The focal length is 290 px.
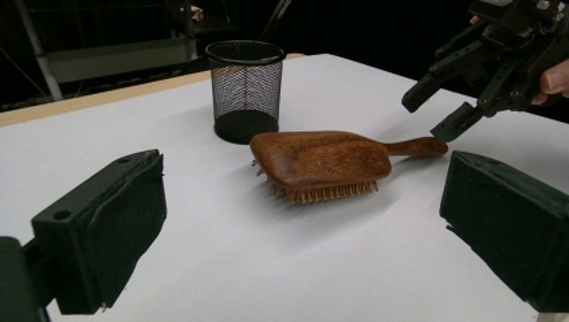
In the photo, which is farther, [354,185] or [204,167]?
[204,167]

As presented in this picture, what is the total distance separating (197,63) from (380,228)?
3.824ft

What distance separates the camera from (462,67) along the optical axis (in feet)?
0.96

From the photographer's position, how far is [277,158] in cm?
23.8

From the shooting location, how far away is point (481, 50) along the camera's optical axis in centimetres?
27.6

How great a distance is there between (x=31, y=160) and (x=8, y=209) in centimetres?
7.5

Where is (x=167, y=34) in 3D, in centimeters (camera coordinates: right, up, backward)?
(-74.0, 80.0, -182.5)

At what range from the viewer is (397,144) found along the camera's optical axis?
0.32m

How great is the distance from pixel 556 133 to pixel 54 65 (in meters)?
1.82

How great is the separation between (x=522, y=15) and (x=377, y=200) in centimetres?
18.9

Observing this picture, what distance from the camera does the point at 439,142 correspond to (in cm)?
33.8

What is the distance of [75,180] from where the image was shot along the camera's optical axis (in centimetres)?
27.7

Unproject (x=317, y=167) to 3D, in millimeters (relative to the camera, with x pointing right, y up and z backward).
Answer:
(27, -5, -241)

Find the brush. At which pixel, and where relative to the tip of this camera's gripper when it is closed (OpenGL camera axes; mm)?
(322, 157), offset (23, 5, -139)

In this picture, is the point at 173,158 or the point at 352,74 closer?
the point at 173,158

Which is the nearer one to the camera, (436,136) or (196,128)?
(436,136)

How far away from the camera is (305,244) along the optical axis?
0.23 meters

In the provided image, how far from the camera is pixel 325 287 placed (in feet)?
0.67
